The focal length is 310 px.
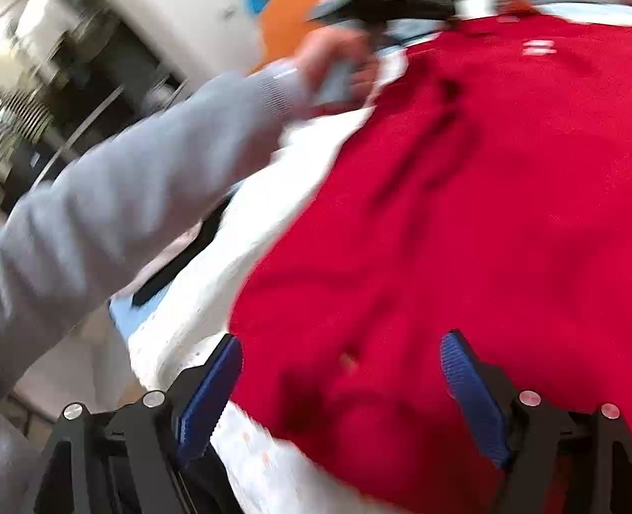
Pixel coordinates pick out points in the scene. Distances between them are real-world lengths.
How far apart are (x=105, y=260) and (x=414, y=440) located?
9.38 inches

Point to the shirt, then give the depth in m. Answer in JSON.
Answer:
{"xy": [544, 200], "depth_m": 0.141}

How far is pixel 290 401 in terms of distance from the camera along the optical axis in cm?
16.9

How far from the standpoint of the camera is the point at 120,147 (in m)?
0.189

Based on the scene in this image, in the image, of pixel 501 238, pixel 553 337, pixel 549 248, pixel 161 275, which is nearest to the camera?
pixel 553 337

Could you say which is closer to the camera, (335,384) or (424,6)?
(335,384)

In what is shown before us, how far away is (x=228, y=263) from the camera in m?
0.425

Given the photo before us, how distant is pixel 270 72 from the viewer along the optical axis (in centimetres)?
20.9

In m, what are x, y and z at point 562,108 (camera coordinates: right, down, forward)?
(0.188, -0.115, 0.162)

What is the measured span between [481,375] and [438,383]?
0.197 ft

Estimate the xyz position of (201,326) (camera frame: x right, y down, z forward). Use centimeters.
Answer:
(-14.3, 8.6, 36.2)

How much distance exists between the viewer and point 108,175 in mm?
185

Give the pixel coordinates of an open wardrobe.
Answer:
(16, 84)

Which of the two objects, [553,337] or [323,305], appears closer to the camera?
[553,337]

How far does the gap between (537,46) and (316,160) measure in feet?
1.178

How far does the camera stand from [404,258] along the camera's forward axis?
7.33 inches

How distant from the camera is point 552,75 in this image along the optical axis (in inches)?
7.56

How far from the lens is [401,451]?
0.389 feet

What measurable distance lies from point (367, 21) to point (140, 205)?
9.87 inches
